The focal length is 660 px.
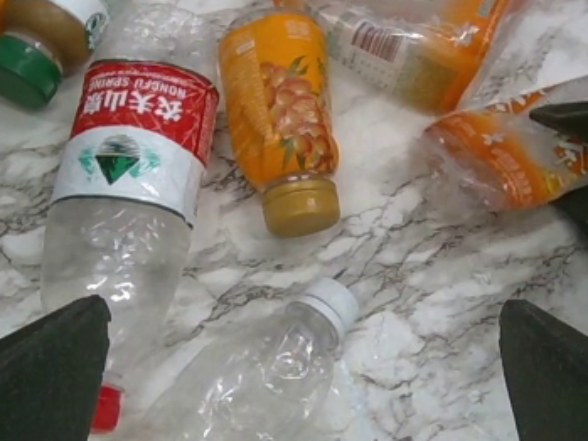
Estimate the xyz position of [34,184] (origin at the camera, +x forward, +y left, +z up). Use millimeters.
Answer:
(370, 142, 20)

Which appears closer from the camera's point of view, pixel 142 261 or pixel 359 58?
pixel 142 261

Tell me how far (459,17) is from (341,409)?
221 millimetres

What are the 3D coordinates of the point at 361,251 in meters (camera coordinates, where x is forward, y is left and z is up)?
(0.374, -0.038, -0.018)

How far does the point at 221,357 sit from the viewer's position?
342mm

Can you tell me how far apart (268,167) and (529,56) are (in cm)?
21.8

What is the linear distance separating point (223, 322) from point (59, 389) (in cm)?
22.6

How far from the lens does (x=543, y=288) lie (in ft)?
1.233

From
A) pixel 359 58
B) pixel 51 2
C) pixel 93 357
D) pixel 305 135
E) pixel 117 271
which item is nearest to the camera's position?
pixel 93 357

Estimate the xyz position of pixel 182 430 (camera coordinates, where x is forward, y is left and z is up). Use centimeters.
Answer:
(32.7, 5.5, -10.3)

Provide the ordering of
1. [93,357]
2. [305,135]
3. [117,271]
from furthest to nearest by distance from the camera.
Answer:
[305,135] > [117,271] > [93,357]

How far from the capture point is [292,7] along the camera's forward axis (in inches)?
15.41

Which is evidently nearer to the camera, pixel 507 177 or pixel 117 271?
pixel 117 271

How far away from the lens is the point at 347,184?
389 millimetres

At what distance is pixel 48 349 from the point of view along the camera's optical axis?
121 mm

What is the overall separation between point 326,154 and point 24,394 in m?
0.246

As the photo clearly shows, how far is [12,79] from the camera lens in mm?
356

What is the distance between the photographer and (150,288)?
0.316 meters

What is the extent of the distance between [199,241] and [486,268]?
6.46 inches

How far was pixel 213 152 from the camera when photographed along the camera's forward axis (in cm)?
38.9

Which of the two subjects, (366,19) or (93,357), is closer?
(93,357)

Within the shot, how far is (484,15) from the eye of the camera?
0.360 metres

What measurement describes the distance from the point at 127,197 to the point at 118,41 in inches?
3.89
